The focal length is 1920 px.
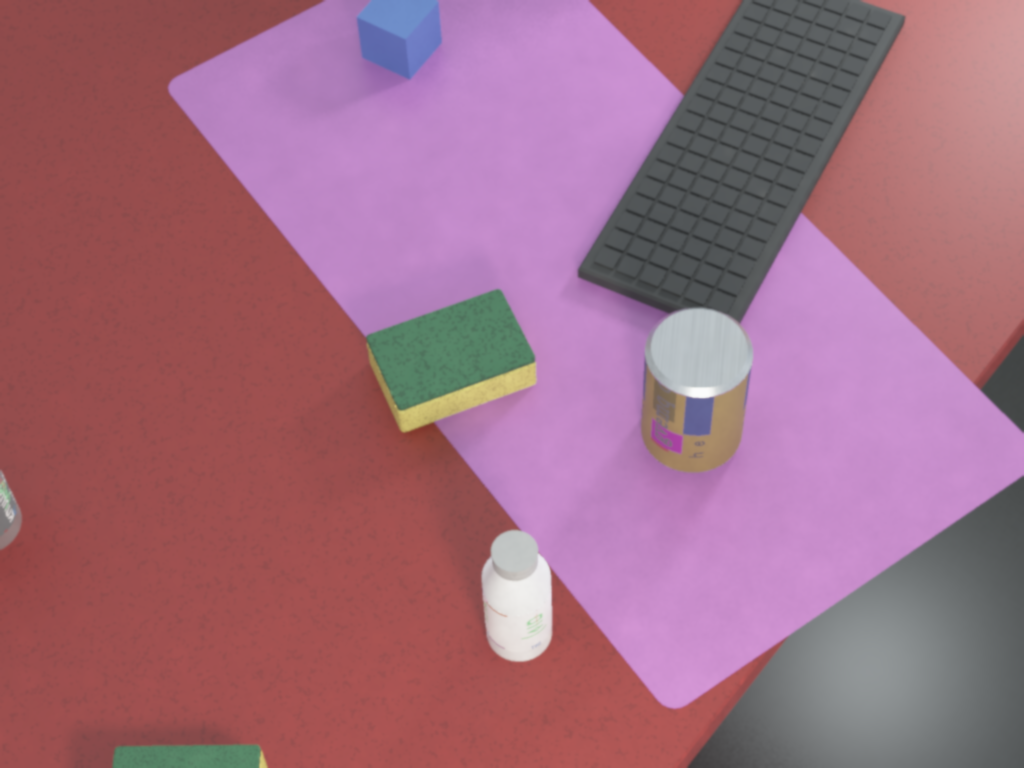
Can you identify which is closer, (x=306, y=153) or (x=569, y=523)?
(x=569, y=523)

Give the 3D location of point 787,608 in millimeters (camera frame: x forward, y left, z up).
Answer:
(1326, -190, -155)

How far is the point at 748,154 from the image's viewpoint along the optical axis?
152.5 cm

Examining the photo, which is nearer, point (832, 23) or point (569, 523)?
point (569, 523)

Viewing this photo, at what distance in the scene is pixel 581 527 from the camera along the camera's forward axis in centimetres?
136.5

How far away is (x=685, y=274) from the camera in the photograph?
1462mm

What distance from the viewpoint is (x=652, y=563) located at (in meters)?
1.35

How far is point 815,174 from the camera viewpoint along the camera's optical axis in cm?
151.6

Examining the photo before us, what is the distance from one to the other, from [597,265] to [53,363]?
0.42 meters

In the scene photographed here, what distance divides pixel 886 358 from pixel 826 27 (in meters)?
0.32

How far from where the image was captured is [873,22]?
1.60 m

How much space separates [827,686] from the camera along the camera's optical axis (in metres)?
2.15

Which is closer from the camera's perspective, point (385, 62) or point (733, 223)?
point (733, 223)

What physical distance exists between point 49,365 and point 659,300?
46.5 centimetres

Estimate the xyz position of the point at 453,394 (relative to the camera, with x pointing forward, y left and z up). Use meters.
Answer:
(1.396, 0.043, -0.008)

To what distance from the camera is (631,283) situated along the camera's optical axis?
4.799 ft

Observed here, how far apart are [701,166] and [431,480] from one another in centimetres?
34.5

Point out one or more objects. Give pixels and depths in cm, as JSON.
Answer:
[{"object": "can", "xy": [695, 389], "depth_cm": 129.6}, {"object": "keyboard", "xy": [741, 155], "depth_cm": 152.4}]
